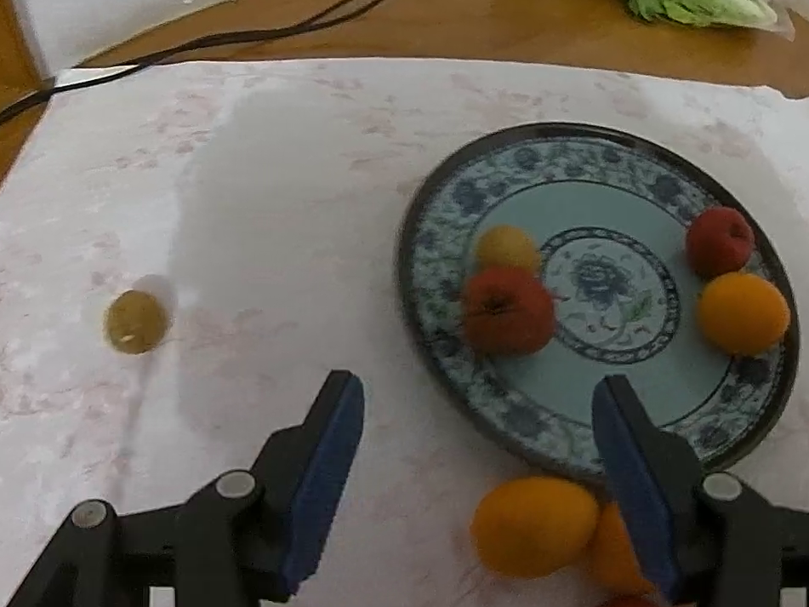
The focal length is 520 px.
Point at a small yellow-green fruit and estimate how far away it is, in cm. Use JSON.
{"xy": [137, 322], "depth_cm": 16.0}
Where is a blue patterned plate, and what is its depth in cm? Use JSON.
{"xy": [556, 418], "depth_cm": 17.3}
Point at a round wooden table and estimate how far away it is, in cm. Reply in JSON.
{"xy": [497, 9], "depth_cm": 37.3}
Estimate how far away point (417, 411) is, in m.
0.175
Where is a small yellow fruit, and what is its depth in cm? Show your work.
Position in the image: (507, 248)
Edge pixels: (475, 245), (538, 250)
Size in pixels = sqrt((538 - 475)^2 + (250 - 245)^2) = 63 px
Actual size ≈ 2.4 cm
Depth = focal length * actual size / size in pixels = 520 * 2.4 / 63 = 19.8 cm
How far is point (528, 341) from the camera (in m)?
0.172
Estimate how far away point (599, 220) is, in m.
0.235
